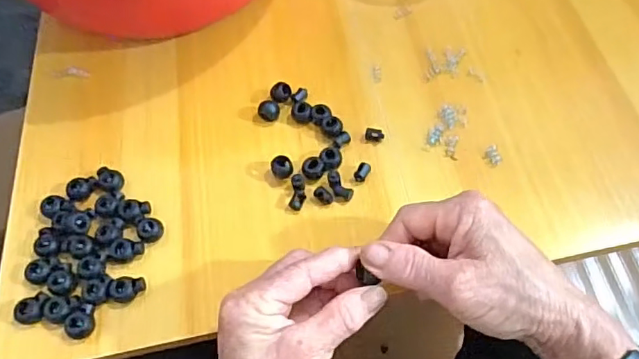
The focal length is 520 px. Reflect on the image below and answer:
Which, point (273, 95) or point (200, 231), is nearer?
point (200, 231)

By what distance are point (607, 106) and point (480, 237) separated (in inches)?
8.08

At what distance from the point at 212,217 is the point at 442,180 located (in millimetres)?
174

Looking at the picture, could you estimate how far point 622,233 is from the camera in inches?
13.73

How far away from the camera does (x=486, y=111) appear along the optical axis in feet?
1.336

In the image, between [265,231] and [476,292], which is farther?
[265,231]

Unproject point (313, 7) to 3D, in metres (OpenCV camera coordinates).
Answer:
(-0.005, -0.164, 0.491)

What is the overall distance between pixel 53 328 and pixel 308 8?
336 mm

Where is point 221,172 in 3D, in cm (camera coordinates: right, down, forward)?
(-7.6, -0.5, 41.0)

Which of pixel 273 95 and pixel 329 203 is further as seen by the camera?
pixel 273 95

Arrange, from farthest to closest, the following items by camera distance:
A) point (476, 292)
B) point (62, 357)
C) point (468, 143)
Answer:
point (468, 143) → point (62, 357) → point (476, 292)

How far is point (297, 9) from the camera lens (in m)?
0.492

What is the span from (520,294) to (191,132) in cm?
28.7

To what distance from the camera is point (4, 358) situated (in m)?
0.356

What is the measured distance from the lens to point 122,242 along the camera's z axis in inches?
14.84

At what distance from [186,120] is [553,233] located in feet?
0.987

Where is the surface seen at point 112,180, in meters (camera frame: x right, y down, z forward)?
(-0.157, 0.001, 0.408)

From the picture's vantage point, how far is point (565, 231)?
1.164 ft

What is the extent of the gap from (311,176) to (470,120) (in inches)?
5.35

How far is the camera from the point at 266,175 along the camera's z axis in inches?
15.90

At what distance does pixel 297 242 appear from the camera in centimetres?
37.4

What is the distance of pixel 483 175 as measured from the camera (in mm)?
380

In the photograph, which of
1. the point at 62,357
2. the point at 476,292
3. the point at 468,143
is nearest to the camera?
the point at 476,292
